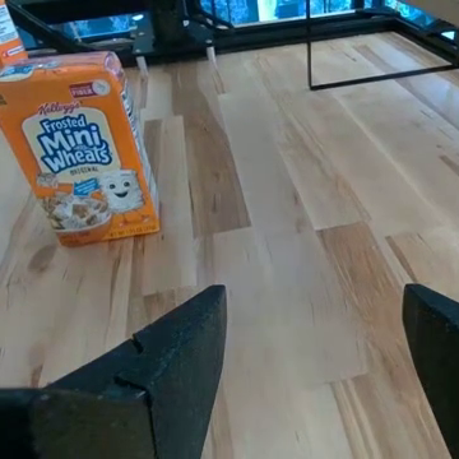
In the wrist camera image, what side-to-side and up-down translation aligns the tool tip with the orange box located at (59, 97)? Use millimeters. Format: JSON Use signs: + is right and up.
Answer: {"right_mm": -143, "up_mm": 44}
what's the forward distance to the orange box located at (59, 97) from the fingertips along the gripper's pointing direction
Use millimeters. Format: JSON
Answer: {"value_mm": 159}
